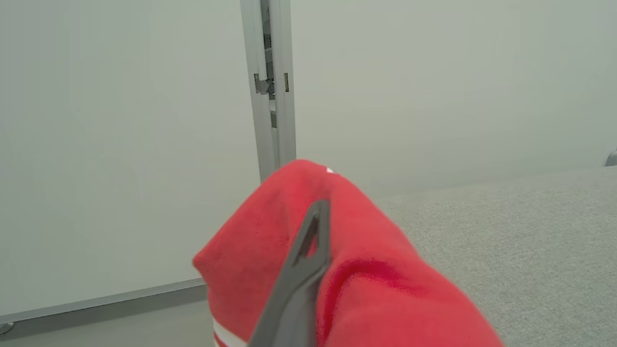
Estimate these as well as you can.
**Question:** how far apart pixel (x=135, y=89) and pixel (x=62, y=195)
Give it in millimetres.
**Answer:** ~237 mm

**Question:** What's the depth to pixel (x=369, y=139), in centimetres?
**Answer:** ~77.4 cm

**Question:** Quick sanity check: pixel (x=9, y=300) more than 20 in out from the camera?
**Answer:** Yes

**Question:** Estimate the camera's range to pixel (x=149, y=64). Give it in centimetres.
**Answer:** ~61.4 cm

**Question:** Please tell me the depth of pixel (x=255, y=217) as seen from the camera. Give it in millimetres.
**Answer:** ~124 mm

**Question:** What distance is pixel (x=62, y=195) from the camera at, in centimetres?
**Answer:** ~65.4 cm

